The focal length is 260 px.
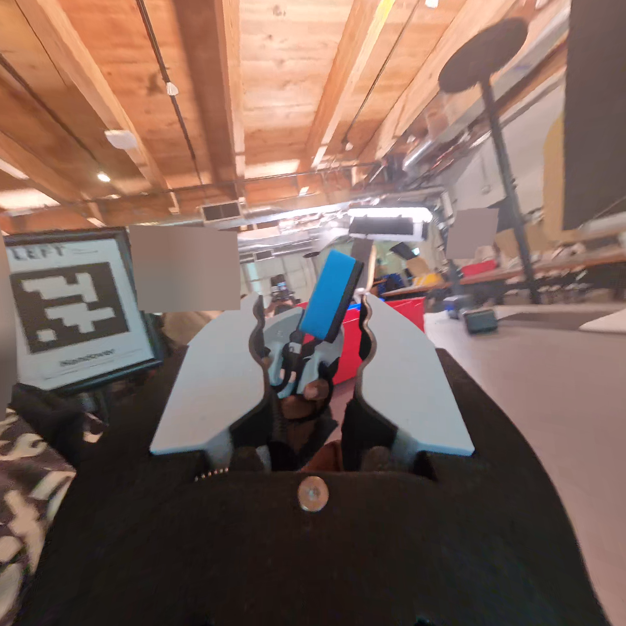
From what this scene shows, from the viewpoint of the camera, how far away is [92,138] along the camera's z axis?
319.3 cm

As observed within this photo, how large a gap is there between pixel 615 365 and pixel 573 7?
0.614m

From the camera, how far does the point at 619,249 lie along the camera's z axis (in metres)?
1.475

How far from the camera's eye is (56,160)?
11.156 feet

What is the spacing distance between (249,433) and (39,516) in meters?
0.302

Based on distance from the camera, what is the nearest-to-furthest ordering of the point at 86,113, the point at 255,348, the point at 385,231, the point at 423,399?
the point at 423,399, the point at 255,348, the point at 385,231, the point at 86,113

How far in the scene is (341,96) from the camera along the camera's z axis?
9.935 feet

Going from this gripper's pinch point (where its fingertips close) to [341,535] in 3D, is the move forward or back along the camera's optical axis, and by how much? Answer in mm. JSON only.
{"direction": "back", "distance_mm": 100}

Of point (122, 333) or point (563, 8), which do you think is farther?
point (563, 8)

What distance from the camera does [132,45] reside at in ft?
7.647

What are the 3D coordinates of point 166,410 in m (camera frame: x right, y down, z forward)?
(-0.039, 0.026, 0.069)

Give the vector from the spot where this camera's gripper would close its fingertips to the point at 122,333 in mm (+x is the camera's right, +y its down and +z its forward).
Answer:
(-391, 51, 394)

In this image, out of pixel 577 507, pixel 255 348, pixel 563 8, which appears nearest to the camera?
pixel 255 348

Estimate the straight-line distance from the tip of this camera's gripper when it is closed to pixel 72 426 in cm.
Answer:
37.1

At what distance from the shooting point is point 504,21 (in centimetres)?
120.8

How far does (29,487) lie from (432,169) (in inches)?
235.69

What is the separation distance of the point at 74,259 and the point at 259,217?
15.545 feet

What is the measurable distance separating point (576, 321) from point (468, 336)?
0.169 metres

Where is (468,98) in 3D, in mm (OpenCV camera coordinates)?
(1826, -2525, 3093)

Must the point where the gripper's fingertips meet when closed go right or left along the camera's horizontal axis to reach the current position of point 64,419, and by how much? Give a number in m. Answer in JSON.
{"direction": "left", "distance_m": 0.299}

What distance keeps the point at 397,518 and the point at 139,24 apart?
3561 mm

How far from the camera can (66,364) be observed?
48.9cm

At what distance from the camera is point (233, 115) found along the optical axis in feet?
9.614

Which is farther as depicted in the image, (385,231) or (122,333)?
(385,231)

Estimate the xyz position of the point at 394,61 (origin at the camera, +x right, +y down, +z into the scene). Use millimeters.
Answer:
(1000, -3081, 3217)

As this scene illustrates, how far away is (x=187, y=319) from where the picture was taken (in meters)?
1.015

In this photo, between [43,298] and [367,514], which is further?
[43,298]
